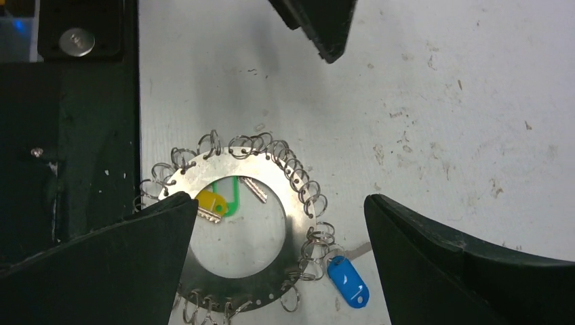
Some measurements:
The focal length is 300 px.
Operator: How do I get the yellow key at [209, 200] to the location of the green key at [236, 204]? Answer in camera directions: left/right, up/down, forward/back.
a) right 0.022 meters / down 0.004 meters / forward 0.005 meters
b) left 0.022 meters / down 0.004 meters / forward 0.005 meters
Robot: a
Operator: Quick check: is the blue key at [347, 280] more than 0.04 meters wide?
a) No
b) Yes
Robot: a
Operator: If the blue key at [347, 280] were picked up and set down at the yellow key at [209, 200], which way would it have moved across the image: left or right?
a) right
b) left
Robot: b
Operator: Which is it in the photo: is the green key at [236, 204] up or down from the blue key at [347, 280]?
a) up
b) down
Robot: a
